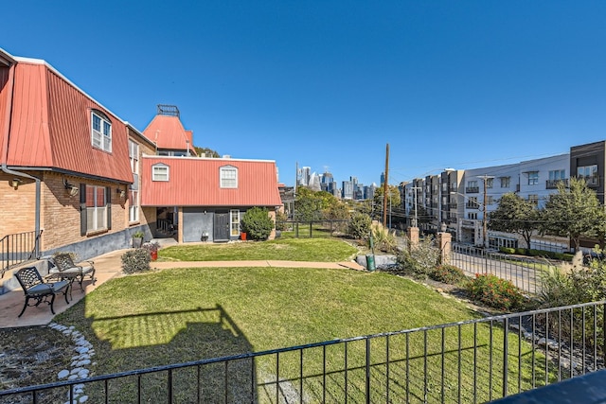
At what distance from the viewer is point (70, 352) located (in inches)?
181

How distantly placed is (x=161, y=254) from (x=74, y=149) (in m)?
5.72

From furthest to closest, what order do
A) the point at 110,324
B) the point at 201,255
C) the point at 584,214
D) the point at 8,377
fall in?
1. the point at 584,214
2. the point at 201,255
3. the point at 110,324
4. the point at 8,377

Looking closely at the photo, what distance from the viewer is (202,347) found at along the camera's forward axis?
4816mm

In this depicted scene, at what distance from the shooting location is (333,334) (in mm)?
5539

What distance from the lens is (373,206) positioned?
165ft

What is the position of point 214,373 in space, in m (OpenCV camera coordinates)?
(-1.34, 2.60, 4.22)

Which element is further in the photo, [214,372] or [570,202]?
[570,202]

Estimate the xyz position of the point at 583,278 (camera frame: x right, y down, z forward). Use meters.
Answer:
(6.26, 1.71, 6.20)

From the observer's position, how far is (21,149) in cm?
872

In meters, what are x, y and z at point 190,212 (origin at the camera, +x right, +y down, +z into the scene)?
(-7.38, 0.68, 18.28)

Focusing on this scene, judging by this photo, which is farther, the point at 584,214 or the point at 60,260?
the point at 584,214

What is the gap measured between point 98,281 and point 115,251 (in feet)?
20.6

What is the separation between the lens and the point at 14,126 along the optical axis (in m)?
8.83

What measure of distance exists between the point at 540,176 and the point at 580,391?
4439cm

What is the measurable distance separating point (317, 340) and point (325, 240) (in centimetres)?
1275

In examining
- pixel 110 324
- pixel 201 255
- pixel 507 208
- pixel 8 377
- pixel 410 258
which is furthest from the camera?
pixel 507 208

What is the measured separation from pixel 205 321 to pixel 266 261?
6194 millimetres

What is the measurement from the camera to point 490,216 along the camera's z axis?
35.7 metres

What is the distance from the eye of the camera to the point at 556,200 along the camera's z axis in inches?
951

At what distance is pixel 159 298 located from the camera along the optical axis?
7.04m

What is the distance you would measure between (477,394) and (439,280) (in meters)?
6.35
